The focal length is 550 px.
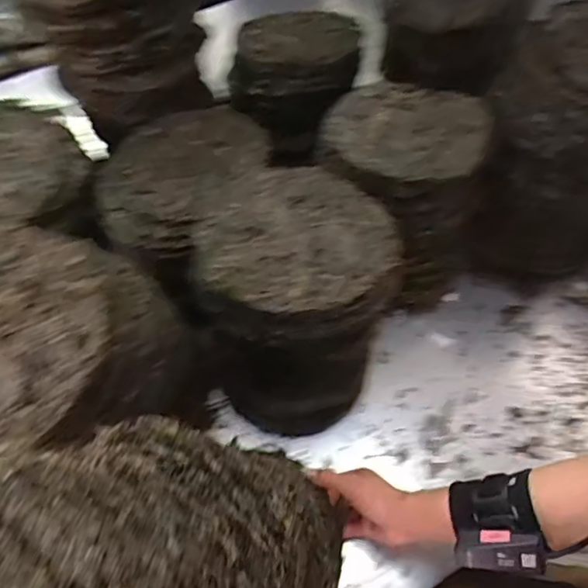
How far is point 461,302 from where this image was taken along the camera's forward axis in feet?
2.790

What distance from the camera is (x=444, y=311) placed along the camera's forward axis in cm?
84.8

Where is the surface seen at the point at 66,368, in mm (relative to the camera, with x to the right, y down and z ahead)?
(-189, 62, 456)

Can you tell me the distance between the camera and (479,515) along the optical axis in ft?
1.688

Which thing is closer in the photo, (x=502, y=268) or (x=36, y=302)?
(x=36, y=302)

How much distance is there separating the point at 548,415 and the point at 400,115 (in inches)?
17.87

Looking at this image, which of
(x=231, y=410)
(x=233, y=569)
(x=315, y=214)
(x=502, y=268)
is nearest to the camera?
(x=233, y=569)

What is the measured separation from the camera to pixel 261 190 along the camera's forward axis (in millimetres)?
622

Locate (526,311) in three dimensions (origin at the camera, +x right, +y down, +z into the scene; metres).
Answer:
(0.360, 0.027, 0.850)

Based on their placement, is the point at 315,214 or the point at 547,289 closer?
the point at 315,214

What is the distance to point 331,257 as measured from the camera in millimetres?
568

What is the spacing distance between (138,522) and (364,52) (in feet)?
2.700

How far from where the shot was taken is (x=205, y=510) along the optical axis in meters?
0.337

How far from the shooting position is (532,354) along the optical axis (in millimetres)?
810

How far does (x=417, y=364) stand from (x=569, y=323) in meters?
0.250

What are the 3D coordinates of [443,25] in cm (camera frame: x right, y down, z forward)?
(23.6, -42.5, 86.7)

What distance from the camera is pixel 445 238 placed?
2.426 feet

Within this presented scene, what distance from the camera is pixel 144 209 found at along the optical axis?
0.664 m

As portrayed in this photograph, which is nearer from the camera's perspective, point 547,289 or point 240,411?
point 240,411

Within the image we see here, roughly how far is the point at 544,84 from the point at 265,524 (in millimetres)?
574

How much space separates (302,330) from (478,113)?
377mm

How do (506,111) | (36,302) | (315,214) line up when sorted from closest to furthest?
(36,302), (315,214), (506,111)

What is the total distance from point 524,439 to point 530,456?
0.95 inches
